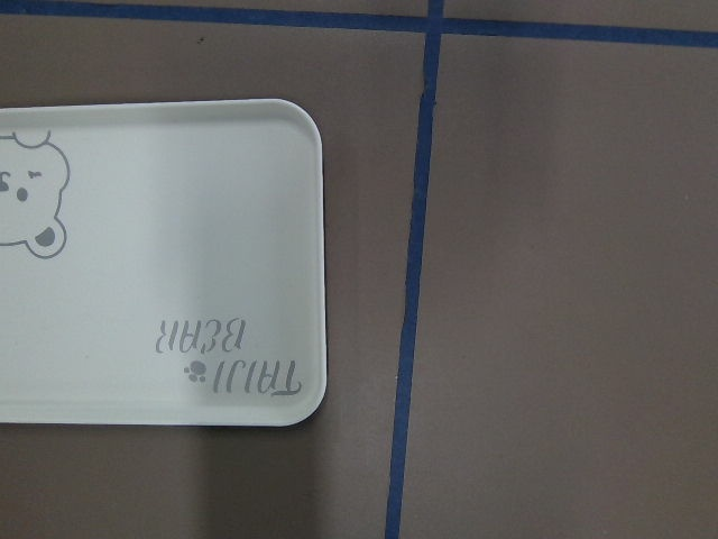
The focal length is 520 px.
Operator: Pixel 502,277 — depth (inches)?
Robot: It's about 14.0 in away.
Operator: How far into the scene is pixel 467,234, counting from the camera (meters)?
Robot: The depth is 0.355 m.
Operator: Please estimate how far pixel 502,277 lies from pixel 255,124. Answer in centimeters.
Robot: Roughly 19.9 cm.
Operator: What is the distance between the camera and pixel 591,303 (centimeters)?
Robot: 35.3 cm.
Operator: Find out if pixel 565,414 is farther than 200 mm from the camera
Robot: yes
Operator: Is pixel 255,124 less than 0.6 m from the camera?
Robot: yes
